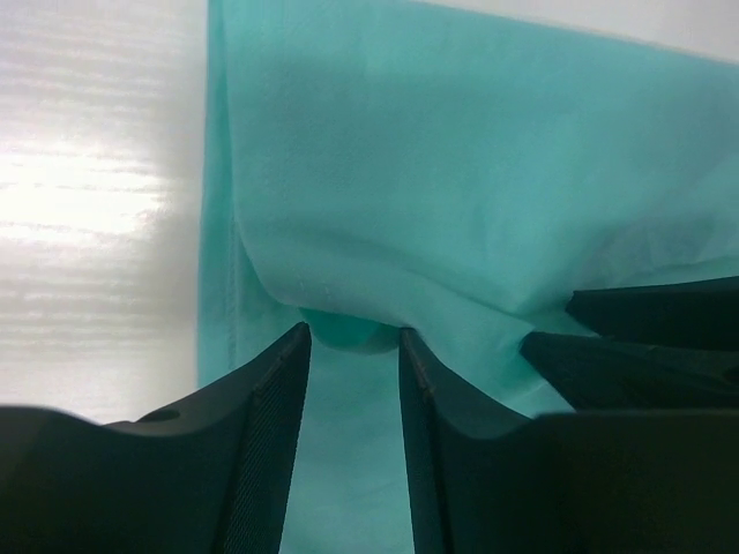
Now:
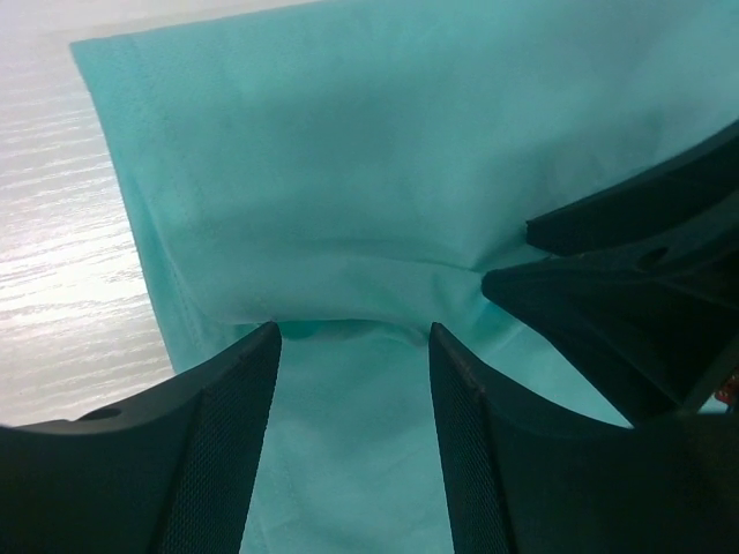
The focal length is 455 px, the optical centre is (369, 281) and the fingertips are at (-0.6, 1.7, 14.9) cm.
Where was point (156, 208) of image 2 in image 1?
[240, 163]
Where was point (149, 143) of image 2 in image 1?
[260, 94]
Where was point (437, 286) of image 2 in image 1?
[480, 328]
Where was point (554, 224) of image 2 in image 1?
[610, 304]
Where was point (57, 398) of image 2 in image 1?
[64, 333]
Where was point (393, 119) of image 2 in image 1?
[491, 148]
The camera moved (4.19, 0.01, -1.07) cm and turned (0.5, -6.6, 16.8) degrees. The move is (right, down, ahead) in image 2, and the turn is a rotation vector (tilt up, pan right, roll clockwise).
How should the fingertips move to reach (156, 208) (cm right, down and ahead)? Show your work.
In image 1: (240, 163)
Lens distortion: small
Corrected for the turn = (240, 163) rotated by (-0.5, 6.6, -16.8) degrees = (268, 204)
Disparity in x = 268 - 156 = 112 px
Pixels from centre = 268 - 369 = -101 px
Depth = (focal length * move right - pixels from centre * move ahead) / disparity = (455 * 4.19 - (-101) * (-1.07)) / 112 = (1906.45 - 108.07) / 112 = 1798.38 / 112 = 16.1 cm
Right of the camera = (x - centre x) * depth / focal length = (156 - 369) * 16.1 / 455 = -7.5 cm
Down from the camera = (y - centre y) * depth / focal length = (208 - 281) * 16.1 / 455 = -2.6 cm
From the fingertips = (right, down, depth) - fingertips = (-7.5, -2.6, 16.1) - (-0.6, 1.7, 14.9) = (-6.9, -4.3, 1.2) cm
Between the fingers? no
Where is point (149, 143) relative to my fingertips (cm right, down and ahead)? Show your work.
In image 1: (260, 94)
Lens distortion: small
Corrected for the turn = (260, 94) rotated by (-0.5, 6.6, -16.8) degrees = (267, 134)
Disparity in x = 267 - 149 = 118 px
Pixels from centre = 267 - 369 = -102 px
Depth = (focal length * move right - pixels from centre * move ahead) / disparity = (455 * 4.19 - (-102) * (-1.07)) / 118 = (1906.45 - 109.14) / 118 = 1797.31 / 118 = 15.2 cm
Right of the camera = (x - centre x) * depth / focal length = (149 - 369) * 15.2 / 455 = -7.3 cm
Down from the camera = (y - centre y) * depth / focal length = (143 - 281) * 15.2 / 455 = -4.6 cm
From the fingertips = (right, down, depth) - fingertips = (-7.3, -4.6, 15.2) - (-0.6, 1.7, 14.9) = (-6.7, -6.3, 0.3) cm
Between the fingers? no
